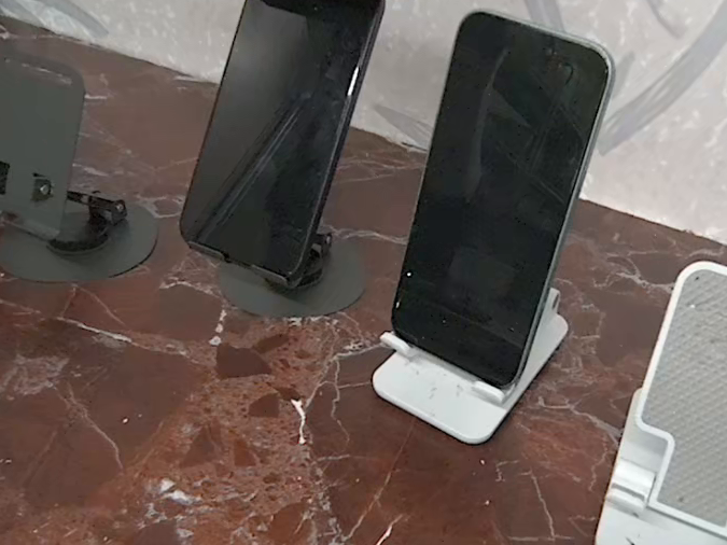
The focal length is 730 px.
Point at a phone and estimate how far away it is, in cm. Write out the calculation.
Pixel: (284, 114)
Edge pixels: (214, 102), (347, 136)
Apparent span = √((347 − 214)² + (136 − 102)²) = 137 px
Physical span ≈ 7.3 cm
Distance from the camera = focal length × physical span ÷ apparent span = 730 × 7.3 ÷ 137 = 38.9 cm
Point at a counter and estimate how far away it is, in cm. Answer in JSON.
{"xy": [24, 442], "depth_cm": 31.3}
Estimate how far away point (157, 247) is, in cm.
43.1
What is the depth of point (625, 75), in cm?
53.6
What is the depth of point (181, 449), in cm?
32.0
